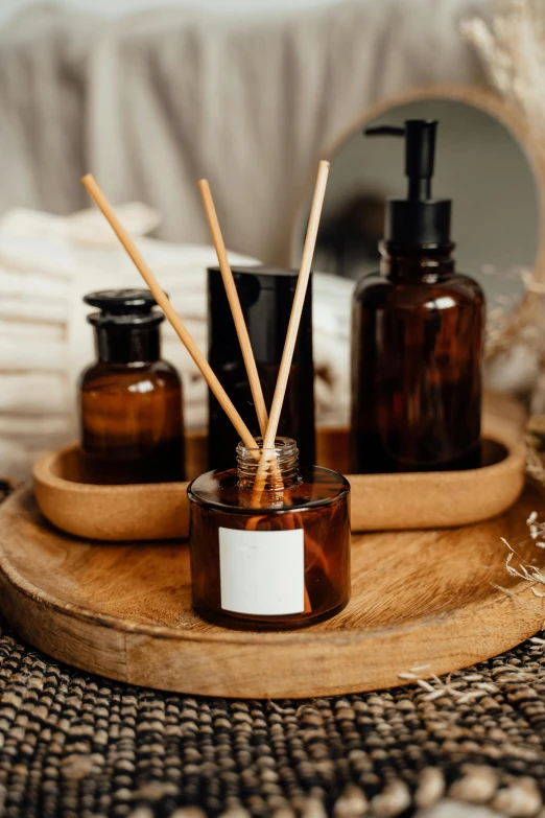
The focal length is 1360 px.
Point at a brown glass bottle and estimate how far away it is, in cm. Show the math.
Location: (417, 335)
Endpoints: (417, 119), (417, 470)
Size in pixels = 470 − 119 = 351 px
Physical size ≈ 20.2 cm
Distance = focal length × physical size / size in pixels = 1360 × 20.2 / 351 = 78.3 cm
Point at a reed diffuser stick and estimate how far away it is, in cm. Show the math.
Location: (294, 323)
Endpoints: (257, 492), (326, 163)
Size in pixels = √((326 − 257)² + (492 − 163)²) = 336 px
Physical size ≈ 17.0 cm
Distance = focal length × physical size / size in pixels = 1360 × 17.0 / 336 = 68.8 cm
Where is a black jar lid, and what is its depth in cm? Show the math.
Location: (123, 307)
Endpoints: (84, 302), (163, 314)
Size in pixels = √((163 − 84)² + (314 − 302)²) = 80 px
Physical size ≈ 4.5 cm
Distance = focal length × physical size / size in pixels = 1360 × 4.5 / 80 = 76.5 cm
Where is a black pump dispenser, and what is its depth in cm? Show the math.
Location: (419, 200)
Endpoints: (411, 119), (420, 246)
Size in pixels = √((420 − 411)² + (246 − 119)²) = 127 px
Physical size ≈ 7.1 cm
Distance = focal length × physical size / size in pixels = 1360 × 7.1 / 127 = 76.0 cm
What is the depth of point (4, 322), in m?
0.900
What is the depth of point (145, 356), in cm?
78.6
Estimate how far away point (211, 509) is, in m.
0.661
